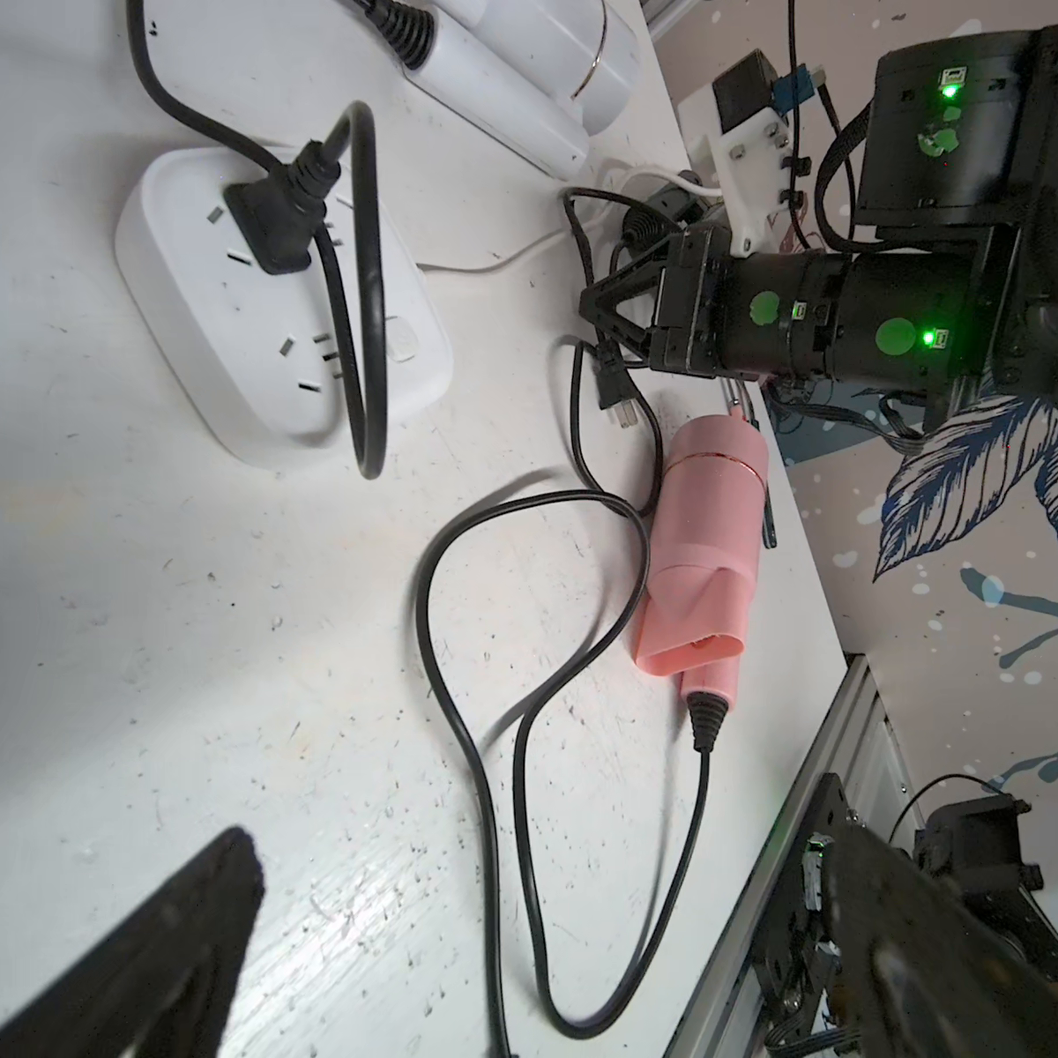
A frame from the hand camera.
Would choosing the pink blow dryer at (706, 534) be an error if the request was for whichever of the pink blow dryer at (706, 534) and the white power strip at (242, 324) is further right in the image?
no
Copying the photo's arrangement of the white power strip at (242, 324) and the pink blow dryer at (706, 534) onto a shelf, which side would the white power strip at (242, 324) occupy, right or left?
left
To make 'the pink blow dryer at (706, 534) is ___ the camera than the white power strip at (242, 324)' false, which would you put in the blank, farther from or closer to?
closer to
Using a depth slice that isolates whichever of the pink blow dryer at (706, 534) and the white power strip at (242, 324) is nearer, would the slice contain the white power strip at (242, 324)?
yes
